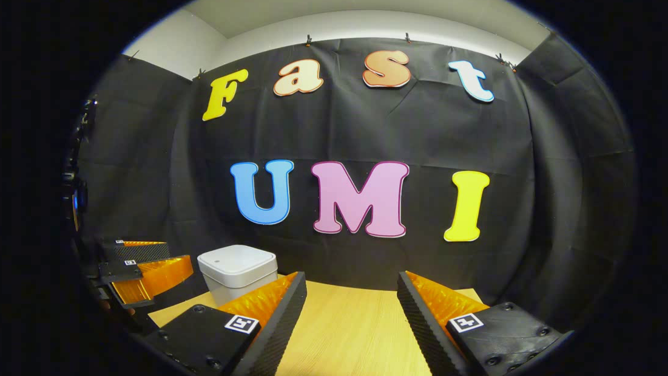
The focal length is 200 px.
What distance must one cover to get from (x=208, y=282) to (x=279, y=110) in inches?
31.37

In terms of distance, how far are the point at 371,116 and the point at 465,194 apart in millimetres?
472

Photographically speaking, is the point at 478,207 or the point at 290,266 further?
the point at 290,266

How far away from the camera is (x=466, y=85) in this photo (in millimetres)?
560

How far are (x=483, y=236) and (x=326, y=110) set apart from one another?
84.1 cm

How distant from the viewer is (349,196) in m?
0.695

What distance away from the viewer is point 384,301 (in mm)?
640

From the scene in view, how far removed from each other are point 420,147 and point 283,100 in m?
0.623

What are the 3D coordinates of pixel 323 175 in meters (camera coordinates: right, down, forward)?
(-0.038, -0.051, 0.715)

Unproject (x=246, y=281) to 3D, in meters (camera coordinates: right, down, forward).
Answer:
(-0.227, 0.264, 0.403)

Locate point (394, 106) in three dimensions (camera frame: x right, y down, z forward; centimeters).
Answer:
(22.3, -35.0, 64.8)

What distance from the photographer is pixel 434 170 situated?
611 mm

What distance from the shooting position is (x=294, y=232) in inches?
31.04

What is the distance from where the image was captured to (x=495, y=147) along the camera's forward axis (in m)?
0.538

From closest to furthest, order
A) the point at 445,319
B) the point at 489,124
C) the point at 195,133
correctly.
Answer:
the point at 445,319 → the point at 489,124 → the point at 195,133

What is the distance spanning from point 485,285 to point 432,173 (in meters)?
0.654

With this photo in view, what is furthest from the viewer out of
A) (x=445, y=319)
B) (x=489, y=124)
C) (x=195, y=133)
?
(x=195, y=133)

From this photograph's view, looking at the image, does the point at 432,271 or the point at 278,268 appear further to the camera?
the point at 278,268

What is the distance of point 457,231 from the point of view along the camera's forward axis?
0.598 m

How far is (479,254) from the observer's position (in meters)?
0.577

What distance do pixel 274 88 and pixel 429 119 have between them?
2.299 feet

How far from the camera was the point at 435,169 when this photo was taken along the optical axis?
0.611m
